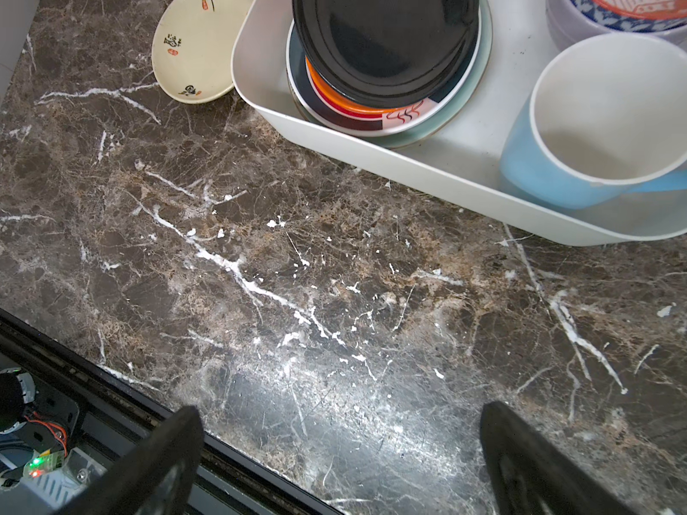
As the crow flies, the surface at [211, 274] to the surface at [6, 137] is 41.2 centimetres.
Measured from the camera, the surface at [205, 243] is 33.1 centimetres away.
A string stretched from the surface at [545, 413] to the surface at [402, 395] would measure 11.6 centimetres.
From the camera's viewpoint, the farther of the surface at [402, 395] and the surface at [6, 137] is the surface at [6, 137].
